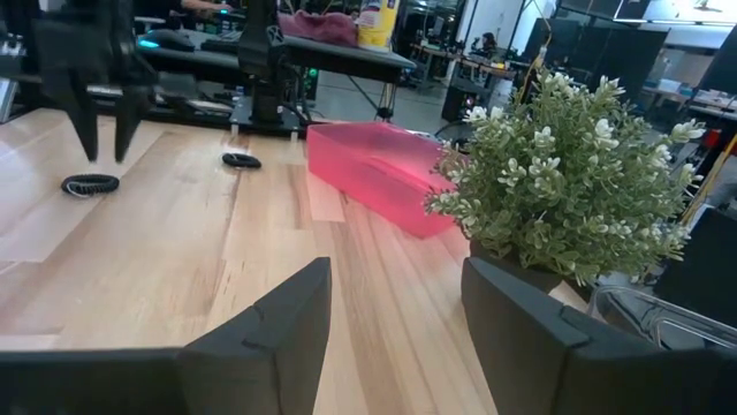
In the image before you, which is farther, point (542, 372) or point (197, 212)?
point (197, 212)

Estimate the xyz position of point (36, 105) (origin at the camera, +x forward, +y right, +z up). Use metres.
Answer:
(0.605, -0.536, 0.170)

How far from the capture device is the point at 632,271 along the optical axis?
0.858 feet

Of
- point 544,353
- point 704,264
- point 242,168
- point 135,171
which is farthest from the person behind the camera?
point 704,264

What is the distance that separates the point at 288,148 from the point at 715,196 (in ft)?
11.583

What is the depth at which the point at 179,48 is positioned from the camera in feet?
3.159

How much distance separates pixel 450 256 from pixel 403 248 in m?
0.058

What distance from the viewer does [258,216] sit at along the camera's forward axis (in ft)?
1.448

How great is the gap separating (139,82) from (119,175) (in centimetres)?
13.9

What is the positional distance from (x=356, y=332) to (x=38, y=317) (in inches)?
9.05

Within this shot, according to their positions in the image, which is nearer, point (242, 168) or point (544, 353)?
point (544, 353)

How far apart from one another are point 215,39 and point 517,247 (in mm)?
1076

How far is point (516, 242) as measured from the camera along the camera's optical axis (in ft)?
0.875

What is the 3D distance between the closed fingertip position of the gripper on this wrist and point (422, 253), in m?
0.334

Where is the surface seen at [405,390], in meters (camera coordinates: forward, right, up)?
(0.268, 0.030, -0.130)

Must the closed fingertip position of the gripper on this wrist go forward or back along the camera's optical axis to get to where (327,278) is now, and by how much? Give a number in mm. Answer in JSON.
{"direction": "back", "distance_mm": 17}

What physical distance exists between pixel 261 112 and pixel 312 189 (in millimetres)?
254

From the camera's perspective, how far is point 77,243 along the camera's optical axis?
0.337 meters

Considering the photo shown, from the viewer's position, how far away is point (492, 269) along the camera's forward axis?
97 millimetres

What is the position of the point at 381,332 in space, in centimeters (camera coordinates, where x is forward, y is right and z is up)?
(31.2, 1.4, -10.2)

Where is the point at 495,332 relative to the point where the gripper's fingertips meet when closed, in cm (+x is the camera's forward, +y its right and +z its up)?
(-2.4, 1.9, -0.9)

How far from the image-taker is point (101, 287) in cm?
29.8

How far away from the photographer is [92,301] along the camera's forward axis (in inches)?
11.16

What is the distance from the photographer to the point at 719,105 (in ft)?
7.870

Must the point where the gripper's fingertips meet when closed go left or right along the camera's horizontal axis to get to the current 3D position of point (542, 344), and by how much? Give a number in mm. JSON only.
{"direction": "right", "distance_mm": 22}

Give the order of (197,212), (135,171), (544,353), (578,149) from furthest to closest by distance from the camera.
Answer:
1. (135,171)
2. (197,212)
3. (578,149)
4. (544,353)

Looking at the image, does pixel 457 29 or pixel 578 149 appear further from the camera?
pixel 457 29
